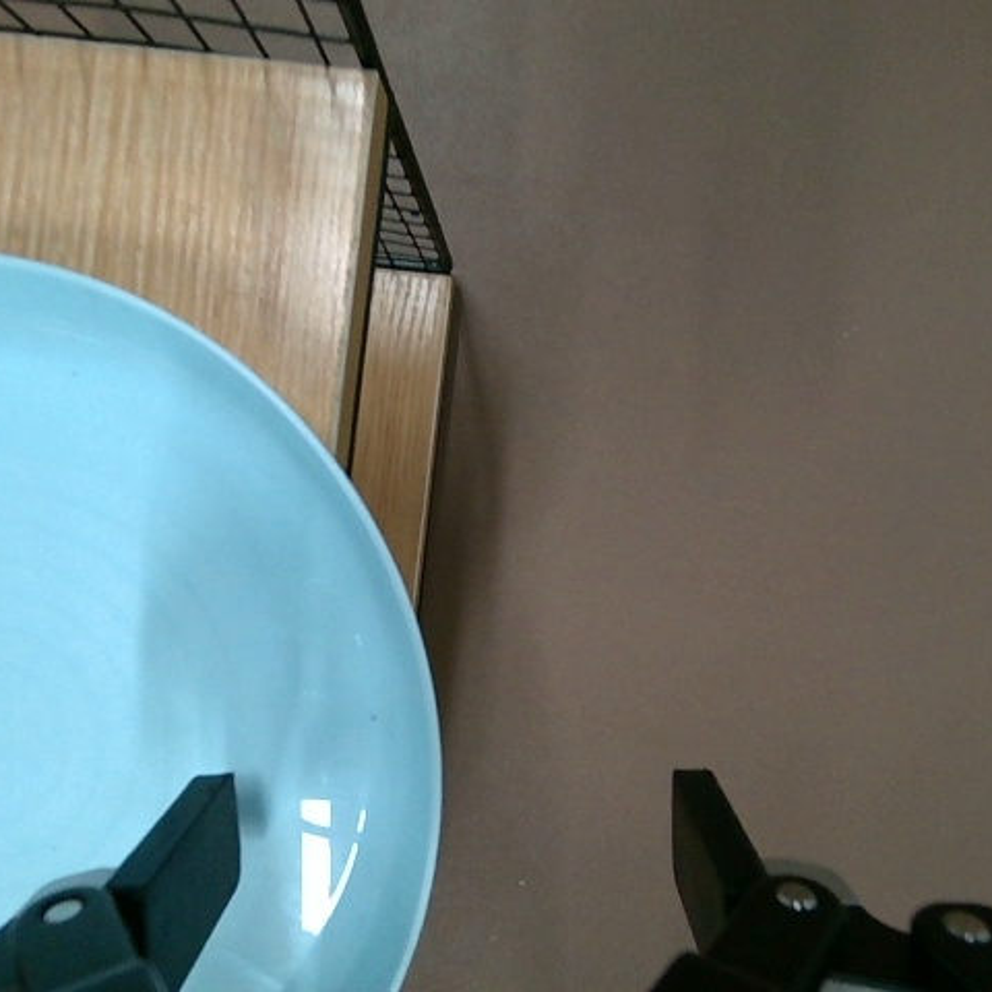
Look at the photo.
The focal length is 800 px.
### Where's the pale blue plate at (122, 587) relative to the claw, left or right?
Left

